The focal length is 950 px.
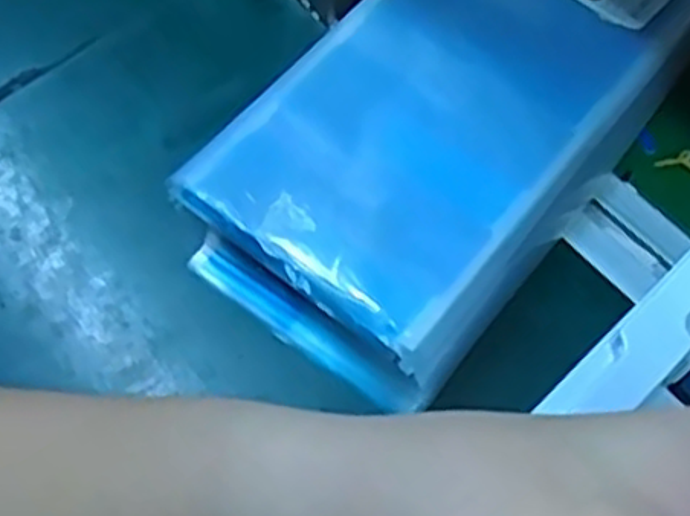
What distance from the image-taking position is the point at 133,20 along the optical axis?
0.481 meters

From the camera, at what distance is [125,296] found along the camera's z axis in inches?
15.87

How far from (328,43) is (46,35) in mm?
161

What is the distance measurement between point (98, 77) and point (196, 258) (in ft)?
0.395

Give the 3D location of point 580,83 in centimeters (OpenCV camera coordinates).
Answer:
(10.0, -7.4, 40.0)

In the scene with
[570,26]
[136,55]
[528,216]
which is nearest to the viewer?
[528,216]

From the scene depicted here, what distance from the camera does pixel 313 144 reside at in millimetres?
387

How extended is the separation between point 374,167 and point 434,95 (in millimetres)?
44

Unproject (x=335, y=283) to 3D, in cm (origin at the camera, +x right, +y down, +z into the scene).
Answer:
(-0.4, 0.9, 36.1)

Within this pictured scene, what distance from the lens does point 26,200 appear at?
42.7 cm

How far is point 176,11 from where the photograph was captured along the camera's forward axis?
18.89 inches

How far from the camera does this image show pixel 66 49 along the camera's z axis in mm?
472

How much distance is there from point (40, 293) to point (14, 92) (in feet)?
0.372

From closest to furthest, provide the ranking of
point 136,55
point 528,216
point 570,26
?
point 528,216, point 570,26, point 136,55

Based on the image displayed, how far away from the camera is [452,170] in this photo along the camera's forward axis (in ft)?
1.260

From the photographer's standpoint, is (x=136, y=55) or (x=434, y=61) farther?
(x=136, y=55)

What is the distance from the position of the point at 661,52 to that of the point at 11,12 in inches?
12.77

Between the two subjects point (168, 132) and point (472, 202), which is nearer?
point (472, 202)

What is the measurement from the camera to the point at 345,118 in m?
0.394

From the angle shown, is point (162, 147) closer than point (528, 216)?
No

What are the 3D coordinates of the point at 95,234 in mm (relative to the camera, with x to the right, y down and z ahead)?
(-110, -11, 418)

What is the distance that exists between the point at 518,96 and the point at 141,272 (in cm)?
17.7

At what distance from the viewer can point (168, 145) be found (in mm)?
441
